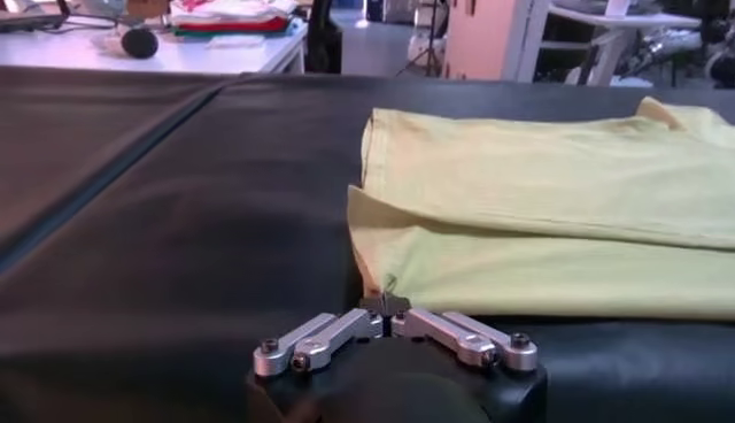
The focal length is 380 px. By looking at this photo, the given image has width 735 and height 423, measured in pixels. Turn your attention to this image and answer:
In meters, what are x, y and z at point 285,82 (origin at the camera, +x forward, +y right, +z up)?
(0.619, -0.136, 0.215)

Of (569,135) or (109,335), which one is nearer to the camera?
(109,335)

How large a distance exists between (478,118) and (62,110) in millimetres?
554

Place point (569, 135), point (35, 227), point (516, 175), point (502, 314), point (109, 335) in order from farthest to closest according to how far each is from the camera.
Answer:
point (569, 135)
point (516, 175)
point (35, 227)
point (502, 314)
point (109, 335)

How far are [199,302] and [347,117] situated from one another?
33.1 centimetres

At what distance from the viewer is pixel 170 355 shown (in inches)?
8.08

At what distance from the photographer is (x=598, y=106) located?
56.2 centimetres

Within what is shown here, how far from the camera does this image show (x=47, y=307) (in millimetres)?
229

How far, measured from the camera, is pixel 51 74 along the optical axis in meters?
0.640

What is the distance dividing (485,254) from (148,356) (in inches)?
8.79

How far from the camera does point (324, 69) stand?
1886 millimetres

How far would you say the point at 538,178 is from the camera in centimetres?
37.0

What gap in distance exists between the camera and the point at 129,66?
70.6 cm

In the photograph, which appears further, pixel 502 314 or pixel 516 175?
pixel 516 175

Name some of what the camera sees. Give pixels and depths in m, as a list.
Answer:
- T-shirt (552,217): 0.315 m

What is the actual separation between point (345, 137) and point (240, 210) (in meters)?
0.176

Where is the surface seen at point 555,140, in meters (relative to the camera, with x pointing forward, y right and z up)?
(0.438, 0.218, 0.084)

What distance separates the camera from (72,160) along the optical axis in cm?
39.0
